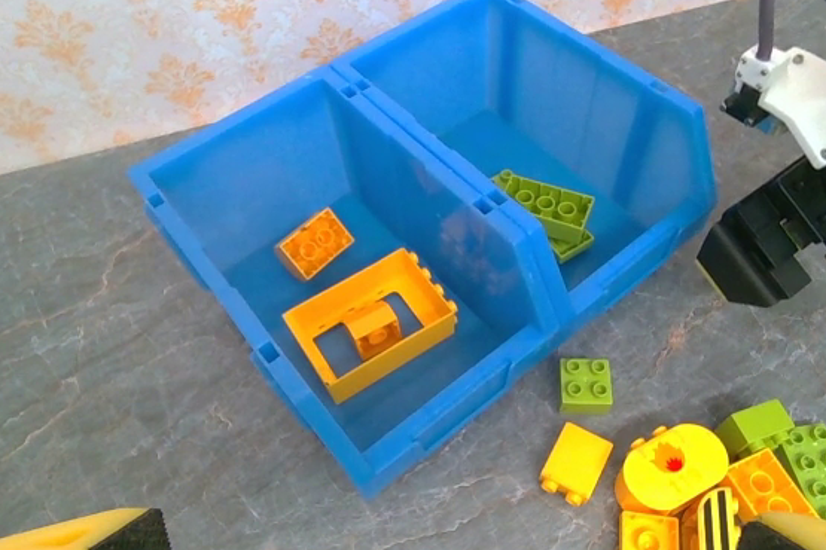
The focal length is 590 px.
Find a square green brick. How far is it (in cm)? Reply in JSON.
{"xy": [752, 430], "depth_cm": 34.4}
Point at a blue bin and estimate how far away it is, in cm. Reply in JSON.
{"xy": [395, 134], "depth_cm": 36.7}
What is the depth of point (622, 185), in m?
0.453
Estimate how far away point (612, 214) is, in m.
0.465
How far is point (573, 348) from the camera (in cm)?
41.0
